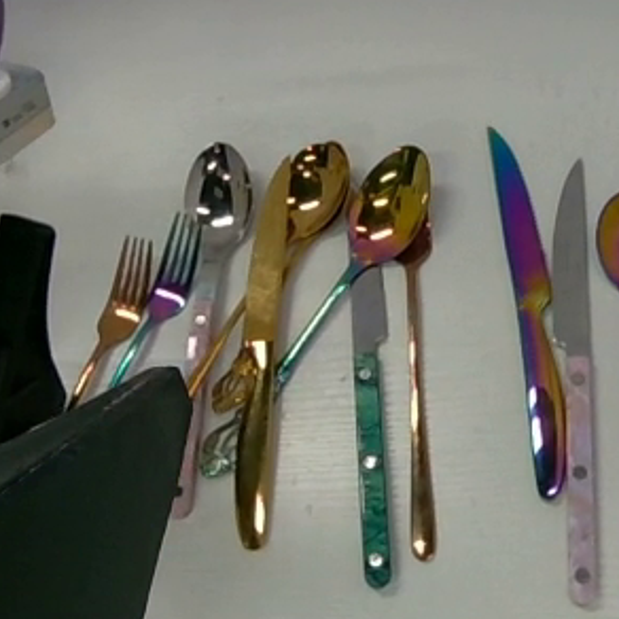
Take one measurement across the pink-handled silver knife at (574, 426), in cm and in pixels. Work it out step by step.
Actual span ≈ 22.0 cm
Opposite edges: (566, 179), (580, 605)
Apparent span = sqrt((580 - 566)^2 + (605 - 179)^2) = 426 px
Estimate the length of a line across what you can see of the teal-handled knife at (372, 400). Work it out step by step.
Actual span ≈ 16.3 cm
Opposite edges: (367, 270), (381, 588)
Apparent span = sqrt((381 - 367)^2 + (588 - 270)^2) = 318 px
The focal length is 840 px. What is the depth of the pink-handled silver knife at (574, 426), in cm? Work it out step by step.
Distance = focal length * actual span / apparent span = 840 * 22.0 / 426 = 43.4 cm
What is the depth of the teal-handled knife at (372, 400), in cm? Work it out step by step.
Distance = focal length * actual span / apparent span = 840 * 16.3 / 318 = 43.1 cm
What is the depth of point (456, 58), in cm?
51.7
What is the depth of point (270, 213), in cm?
46.6
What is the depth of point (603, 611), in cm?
36.4
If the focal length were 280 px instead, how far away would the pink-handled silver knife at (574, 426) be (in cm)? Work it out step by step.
Distance = focal length * actual span / apparent span = 280 * 22.0 / 426 = 14.5 cm
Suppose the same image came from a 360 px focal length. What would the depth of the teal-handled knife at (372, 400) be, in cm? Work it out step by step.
Distance = focal length * actual span / apparent span = 360 * 16.3 / 318 = 18.5 cm
